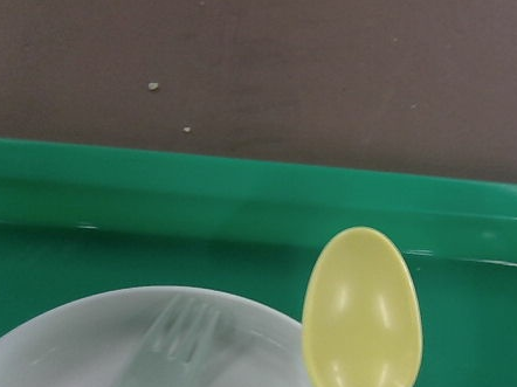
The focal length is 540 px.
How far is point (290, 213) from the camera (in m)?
0.20
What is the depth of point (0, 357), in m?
0.19
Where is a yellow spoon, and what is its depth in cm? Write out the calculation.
Location: (362, 313)
Edge pixels: (314, 384), (412, 384)
Size in the image = 412 - 314 = 98 px
Physical size: about 2.8 cm
Distance = focal length * physical size / size in the image = 540 * 2.8 / 98 = 15.4 cm
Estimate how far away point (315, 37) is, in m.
0.24
